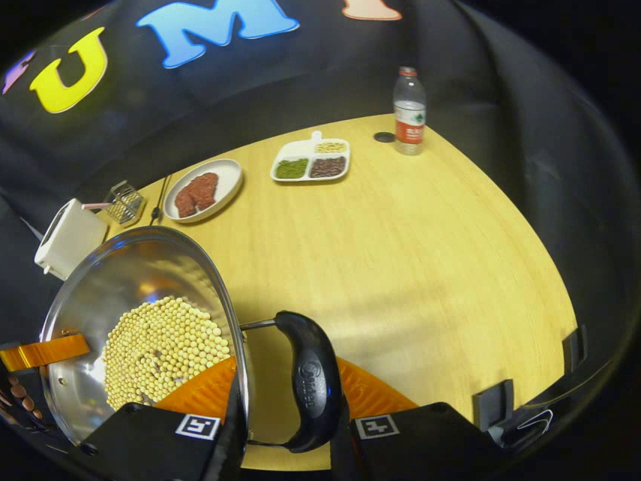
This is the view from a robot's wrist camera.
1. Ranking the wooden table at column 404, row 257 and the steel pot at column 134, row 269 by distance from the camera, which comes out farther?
The wooden table is farther.
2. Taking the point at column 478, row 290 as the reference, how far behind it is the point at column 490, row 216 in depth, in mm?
The point at column 490, row 216 is 69 mm farther back.
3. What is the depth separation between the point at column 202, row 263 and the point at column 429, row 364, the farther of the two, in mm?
88 mm more distance.
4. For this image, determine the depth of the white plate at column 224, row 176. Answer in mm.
524 mm or so.
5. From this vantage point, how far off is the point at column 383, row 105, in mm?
It's about 602 mm away.
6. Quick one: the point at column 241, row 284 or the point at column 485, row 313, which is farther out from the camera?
That would be the point at column 241, row 284.
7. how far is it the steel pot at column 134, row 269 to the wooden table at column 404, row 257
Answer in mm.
That's roughly 332 mm.
